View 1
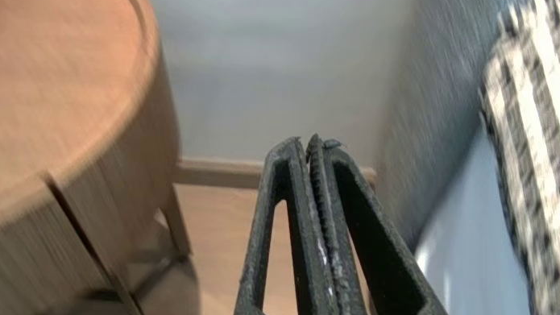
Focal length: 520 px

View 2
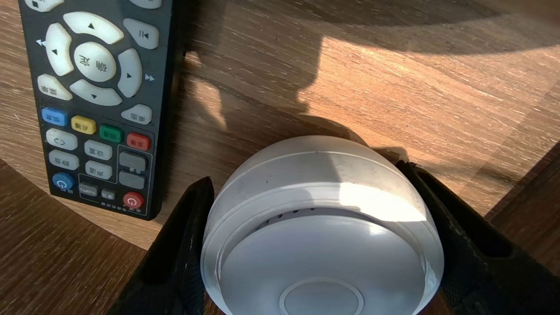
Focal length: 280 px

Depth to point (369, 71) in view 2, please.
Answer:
That's 10.7 cm.
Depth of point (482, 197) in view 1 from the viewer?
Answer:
Roughly 38.8 cm.
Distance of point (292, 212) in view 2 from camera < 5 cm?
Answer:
no
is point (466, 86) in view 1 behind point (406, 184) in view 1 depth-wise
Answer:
no
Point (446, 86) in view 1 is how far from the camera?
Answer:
Somewhere near 40.9 cm.
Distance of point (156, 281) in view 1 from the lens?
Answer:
Looks like 96.1 cm.
